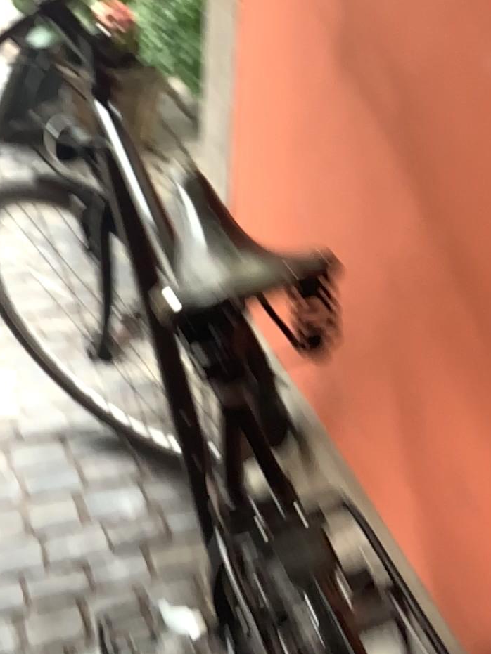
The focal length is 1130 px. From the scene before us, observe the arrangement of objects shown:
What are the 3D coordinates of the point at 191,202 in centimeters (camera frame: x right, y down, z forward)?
(-5, -11, 99)

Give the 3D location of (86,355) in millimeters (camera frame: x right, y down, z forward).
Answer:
(-354, 61, 2553)

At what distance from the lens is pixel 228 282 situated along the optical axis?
0.95 m

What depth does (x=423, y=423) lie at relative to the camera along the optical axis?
60.8 inches

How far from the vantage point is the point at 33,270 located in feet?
8.65

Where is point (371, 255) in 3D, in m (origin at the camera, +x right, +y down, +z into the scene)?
(0.18, -0.10, 1.60)

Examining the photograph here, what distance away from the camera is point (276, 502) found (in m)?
1.13

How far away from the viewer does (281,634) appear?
3.32 ft

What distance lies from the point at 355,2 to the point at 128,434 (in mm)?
1110

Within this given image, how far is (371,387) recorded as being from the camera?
168cm

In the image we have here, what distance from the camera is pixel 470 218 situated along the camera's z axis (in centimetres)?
133

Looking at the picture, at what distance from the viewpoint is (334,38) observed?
5.35 feet

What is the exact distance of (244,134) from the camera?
2.06 m
